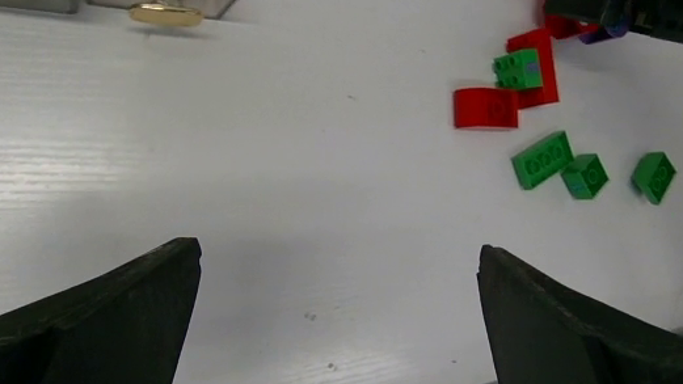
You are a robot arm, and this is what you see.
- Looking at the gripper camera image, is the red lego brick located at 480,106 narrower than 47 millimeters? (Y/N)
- Y
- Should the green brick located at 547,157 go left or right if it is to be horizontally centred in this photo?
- left
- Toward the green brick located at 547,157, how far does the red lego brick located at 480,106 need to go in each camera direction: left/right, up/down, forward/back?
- right: 73 millimeters; down: 37 millimeters; forward: 53 millimeters
